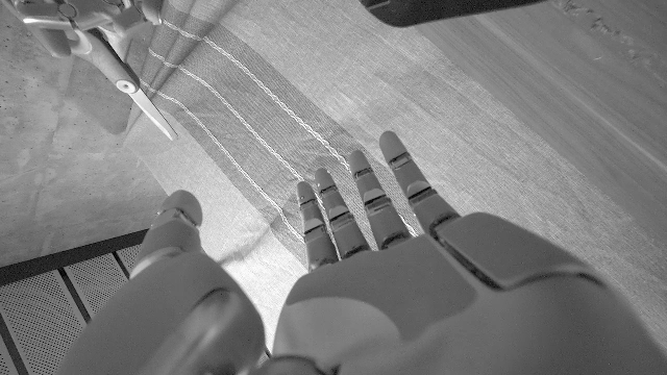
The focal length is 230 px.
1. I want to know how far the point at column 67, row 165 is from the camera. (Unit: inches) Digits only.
33.9
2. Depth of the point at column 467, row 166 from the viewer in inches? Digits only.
17.8
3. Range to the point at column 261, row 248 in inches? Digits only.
26.0
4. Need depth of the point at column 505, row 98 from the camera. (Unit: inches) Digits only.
15.5
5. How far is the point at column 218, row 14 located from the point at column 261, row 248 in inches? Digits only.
24.3
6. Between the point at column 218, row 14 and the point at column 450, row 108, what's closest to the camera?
point at column 450, row 108
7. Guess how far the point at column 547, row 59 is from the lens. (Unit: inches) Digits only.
9.9
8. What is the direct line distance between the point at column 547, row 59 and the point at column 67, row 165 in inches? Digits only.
53.3
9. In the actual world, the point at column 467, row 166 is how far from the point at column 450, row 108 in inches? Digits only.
4.3
